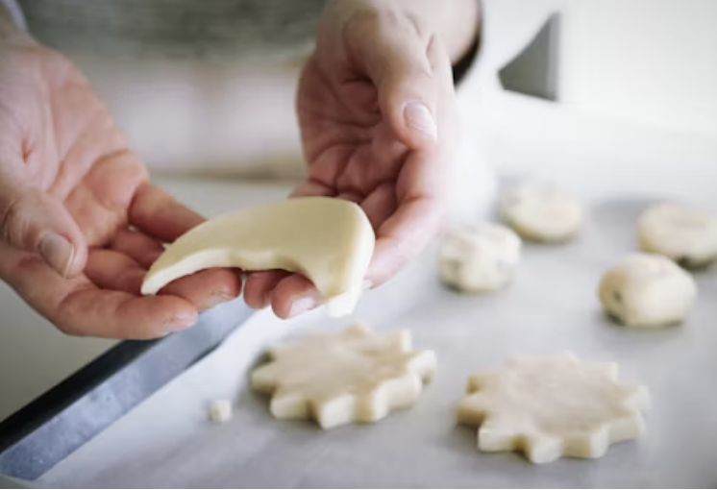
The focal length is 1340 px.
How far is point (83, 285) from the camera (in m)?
0.57
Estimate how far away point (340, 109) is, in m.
0.65
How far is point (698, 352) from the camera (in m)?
0.67
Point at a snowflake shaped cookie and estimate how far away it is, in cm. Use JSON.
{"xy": [554, 407], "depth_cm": 62.7}
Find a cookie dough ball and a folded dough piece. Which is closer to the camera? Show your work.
Cookie dough ball: at (647, 291), depth ≈ 68.4 cm
Folded dough piece: at (280, 245), depth ≈ 54.3 cm
Comparison: 54.3 < 68.4
Closer: folded dough piece
